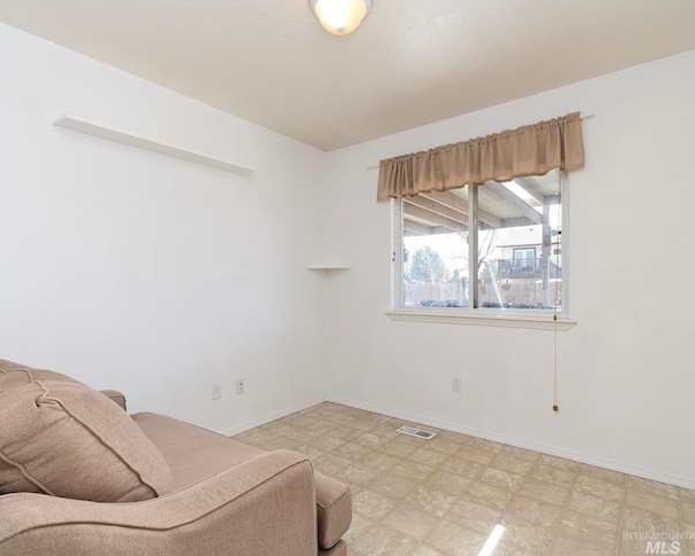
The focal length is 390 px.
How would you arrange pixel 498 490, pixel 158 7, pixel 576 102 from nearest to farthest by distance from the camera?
1. pixel 158 7
2. pixel 498 490
3. pixel 576 102

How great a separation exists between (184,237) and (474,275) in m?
2.18

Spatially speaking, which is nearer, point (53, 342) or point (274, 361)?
point (53, 342)

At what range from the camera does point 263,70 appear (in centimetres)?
239

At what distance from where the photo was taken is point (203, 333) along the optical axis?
284 cm

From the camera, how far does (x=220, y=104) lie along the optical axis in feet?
9.36

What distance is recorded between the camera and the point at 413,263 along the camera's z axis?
11.4ft

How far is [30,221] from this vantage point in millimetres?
2047

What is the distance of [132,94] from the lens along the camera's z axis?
245 centimetres

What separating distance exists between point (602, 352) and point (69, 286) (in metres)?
3.21

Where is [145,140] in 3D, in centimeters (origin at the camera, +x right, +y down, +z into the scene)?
(-122, -83, 236)

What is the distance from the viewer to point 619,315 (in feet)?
8.05

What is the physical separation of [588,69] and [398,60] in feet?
3.88

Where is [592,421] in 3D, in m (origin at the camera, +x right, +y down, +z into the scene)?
(1.56, 0.92, 2.54)

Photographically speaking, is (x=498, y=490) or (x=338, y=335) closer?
(x=498, y=490)

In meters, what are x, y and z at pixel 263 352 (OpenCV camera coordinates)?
(-0.70, 0.62, 3.26)

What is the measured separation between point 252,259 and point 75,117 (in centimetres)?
149

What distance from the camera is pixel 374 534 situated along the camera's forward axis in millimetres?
1819

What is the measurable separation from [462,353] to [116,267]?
2481 mm

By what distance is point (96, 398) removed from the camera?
3.03ft

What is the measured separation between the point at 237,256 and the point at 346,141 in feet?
4.84

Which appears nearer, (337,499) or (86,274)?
(337,499)

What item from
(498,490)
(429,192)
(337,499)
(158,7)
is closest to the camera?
(337,499)
